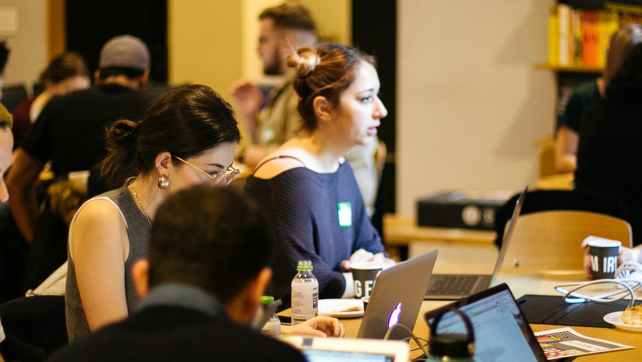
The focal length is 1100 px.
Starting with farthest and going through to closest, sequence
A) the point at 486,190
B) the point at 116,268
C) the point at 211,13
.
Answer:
the point at 211,13, the point at 486,190, the point at 116,268

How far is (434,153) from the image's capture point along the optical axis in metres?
6.56

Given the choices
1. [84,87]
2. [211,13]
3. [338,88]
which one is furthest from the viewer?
[211,13]

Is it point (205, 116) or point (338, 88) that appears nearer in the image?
point (205, 116)

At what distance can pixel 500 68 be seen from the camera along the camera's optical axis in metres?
6.40

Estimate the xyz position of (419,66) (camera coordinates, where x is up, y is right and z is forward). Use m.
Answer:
(0.68, 0.58, 6.52)

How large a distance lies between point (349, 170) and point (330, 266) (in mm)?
363

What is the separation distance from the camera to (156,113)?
2.50 m

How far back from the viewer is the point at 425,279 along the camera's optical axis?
2.35 m

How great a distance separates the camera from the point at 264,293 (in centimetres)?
263

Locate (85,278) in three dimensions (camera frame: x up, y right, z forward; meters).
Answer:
(-0.21, -0.50, 2.33)

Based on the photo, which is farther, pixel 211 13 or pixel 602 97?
pixel 211 13

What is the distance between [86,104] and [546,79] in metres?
2.89

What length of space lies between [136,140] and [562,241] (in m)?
1.63

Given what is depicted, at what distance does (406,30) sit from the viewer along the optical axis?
6510mm

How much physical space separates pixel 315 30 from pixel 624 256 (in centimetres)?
245

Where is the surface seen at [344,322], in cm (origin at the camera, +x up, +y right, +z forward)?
(-35, 6, 268)

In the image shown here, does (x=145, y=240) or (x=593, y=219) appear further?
(x=593, y=219)

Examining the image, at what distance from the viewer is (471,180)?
21.4ft

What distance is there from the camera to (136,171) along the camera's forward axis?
2578 millimetres

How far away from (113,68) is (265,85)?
2.07 meters

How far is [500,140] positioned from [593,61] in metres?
0.73

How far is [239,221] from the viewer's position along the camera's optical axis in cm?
132
